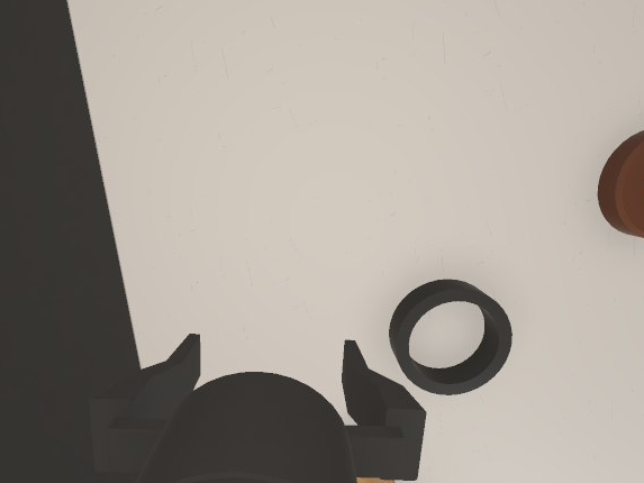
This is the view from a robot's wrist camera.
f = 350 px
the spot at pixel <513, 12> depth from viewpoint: 26.8 cm
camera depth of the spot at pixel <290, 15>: 25.9 cm
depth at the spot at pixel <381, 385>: 13.1 cm
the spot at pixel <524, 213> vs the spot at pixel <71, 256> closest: the spot at pixel <524, 213>
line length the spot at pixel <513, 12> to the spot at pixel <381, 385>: 28.8 cm
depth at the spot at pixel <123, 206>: 28.2 cm
